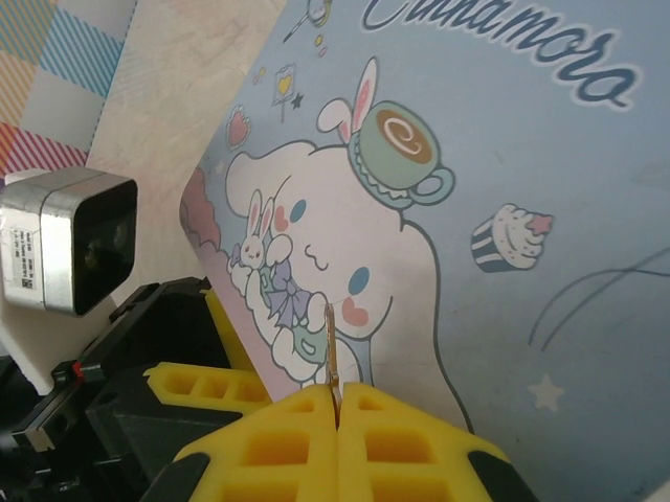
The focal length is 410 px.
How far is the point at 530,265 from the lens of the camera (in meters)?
0.079

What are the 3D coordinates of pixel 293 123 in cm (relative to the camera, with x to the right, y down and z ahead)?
(-1.2, -4.3, 13.8)

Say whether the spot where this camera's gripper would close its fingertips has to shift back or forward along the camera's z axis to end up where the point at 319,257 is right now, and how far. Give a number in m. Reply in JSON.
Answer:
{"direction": "forward", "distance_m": 0.026}

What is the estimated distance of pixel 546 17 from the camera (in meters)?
0.086

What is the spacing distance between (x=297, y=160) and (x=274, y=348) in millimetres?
60

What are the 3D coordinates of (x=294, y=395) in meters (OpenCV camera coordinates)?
(-0.007, 0.029, 0.084)

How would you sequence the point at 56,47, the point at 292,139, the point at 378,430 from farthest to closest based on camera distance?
the point at 56,47, the point at 292,139, the point at 378,430

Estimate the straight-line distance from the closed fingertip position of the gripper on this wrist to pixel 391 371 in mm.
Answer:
16

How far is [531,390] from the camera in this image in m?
0.075

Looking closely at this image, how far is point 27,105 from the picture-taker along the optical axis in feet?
1.830

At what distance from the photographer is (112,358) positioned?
14.7 cm

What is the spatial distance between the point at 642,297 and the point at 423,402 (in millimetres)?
47

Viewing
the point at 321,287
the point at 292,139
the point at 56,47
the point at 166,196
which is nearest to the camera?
the point at 321,287

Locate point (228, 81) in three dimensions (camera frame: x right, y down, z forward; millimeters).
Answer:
(-83, -141, 337)

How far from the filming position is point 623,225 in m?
0.070

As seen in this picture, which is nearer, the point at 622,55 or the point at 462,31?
the point at 622,55

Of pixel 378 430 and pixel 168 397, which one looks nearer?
pixel 378 430

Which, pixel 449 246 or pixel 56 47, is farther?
pixel 56 47

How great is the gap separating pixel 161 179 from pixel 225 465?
0.367m

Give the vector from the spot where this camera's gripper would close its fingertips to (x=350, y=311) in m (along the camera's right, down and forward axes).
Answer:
(0.004, -0.020, 0.016)

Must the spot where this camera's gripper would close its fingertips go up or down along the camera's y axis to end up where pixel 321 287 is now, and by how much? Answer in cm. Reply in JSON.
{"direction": "up", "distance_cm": 2.5}

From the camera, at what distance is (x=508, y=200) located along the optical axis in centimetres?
8.4

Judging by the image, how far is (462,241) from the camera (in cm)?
9.1

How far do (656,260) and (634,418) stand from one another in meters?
0.026

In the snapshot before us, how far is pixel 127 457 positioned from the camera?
12.8cm

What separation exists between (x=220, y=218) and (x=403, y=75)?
0.087m

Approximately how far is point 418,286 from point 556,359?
0.033 metres
